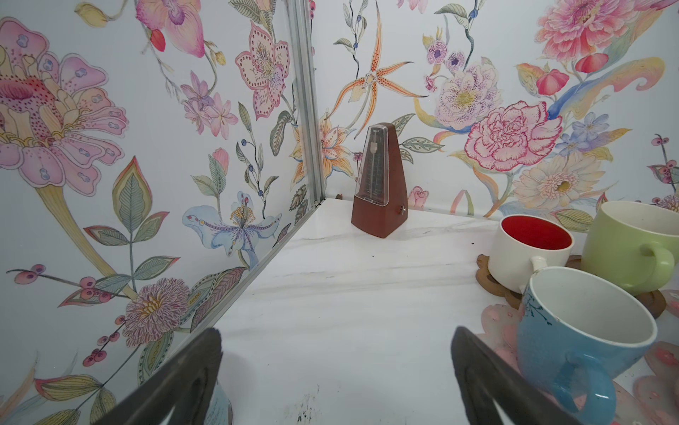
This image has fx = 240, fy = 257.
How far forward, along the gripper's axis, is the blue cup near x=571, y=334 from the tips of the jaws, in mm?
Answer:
65 millimeters
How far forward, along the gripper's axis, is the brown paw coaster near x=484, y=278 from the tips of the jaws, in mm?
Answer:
224 millimeters
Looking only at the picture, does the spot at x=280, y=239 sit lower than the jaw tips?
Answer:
no
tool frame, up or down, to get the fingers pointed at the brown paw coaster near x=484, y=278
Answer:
down
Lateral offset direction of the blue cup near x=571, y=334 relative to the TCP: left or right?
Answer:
right
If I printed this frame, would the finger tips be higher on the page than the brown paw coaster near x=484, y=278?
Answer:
no
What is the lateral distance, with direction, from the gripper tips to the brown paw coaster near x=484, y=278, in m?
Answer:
right: 0.237 meters
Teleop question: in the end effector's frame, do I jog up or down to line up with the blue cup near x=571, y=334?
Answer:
down
